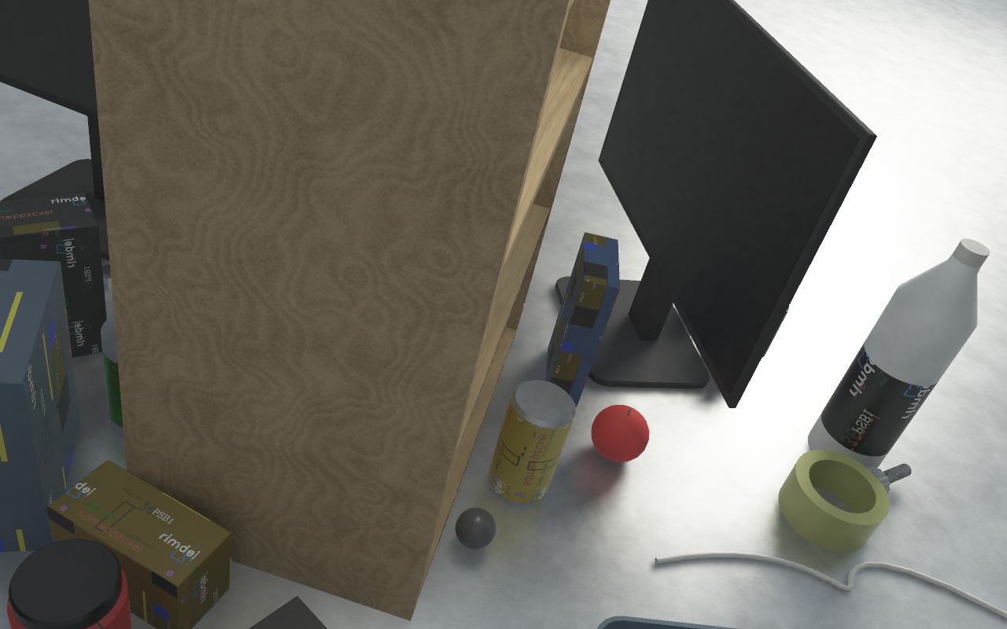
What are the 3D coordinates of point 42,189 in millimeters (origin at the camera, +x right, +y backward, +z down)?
(-605, -1139, -164)

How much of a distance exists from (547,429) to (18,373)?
0.450 metres

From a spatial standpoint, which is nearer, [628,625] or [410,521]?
[410,521]

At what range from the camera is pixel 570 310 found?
979 mm

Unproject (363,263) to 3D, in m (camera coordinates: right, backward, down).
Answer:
(-0.090, -0.561, -0.033)

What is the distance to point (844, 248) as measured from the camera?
59.20 inches

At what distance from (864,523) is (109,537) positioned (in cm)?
73.4

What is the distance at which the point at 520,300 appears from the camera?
1.081m

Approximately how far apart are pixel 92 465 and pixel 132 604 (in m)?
0.173

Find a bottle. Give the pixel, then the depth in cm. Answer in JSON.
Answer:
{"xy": [902, 358], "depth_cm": 94.1}

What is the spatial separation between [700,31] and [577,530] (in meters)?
0.585

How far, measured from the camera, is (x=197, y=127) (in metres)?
0.531

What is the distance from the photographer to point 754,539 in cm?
93.6

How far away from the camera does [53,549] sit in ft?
1.999

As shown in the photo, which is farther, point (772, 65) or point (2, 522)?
point (772, 65)

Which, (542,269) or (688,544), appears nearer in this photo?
(688,544)

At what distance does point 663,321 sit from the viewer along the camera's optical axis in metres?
1.142

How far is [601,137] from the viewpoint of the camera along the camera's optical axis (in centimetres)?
164.9
